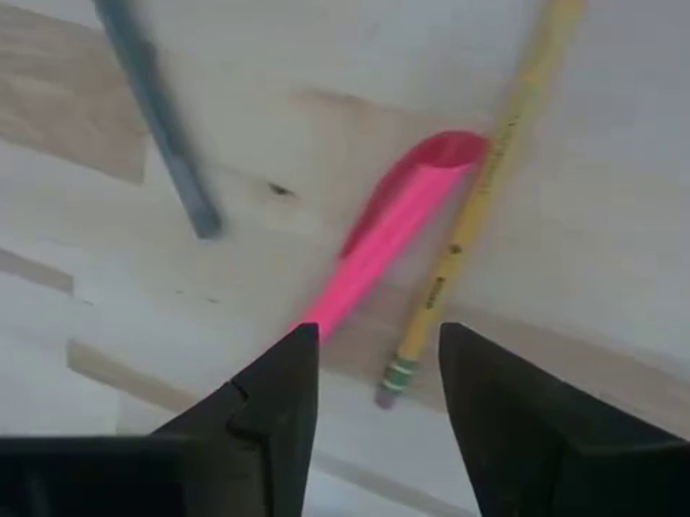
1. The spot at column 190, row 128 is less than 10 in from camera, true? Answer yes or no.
yes
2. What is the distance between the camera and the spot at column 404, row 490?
7 in
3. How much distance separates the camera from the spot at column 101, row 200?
7 in
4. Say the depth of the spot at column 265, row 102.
6 in
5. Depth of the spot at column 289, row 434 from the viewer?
3 in
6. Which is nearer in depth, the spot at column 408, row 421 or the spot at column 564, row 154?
the spot at column 564, row 154
